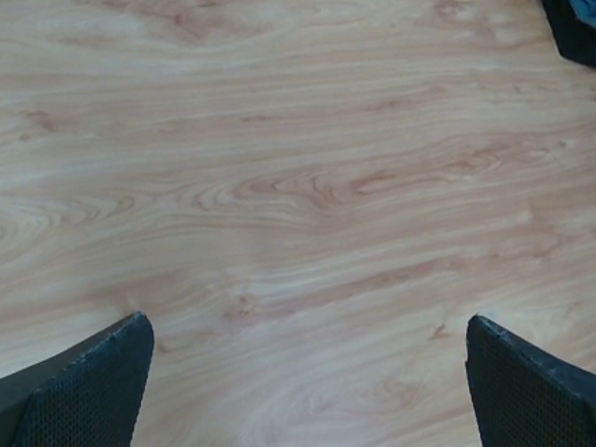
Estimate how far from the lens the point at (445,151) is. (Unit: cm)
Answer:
Around 58.3 cm.
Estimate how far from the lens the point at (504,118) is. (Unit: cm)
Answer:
Around 62.3 cm.
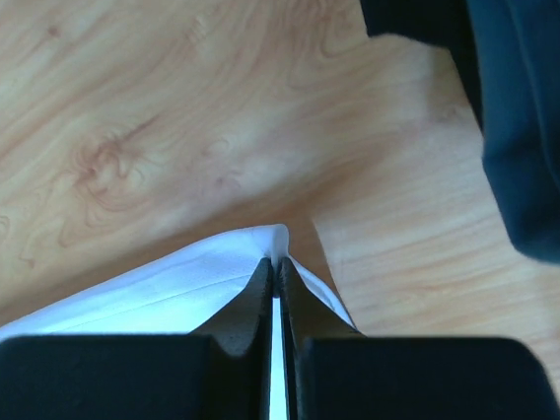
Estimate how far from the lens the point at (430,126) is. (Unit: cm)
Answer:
Around 13.8 cm.
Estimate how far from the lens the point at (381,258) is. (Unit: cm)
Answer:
Around 16.4 cm.
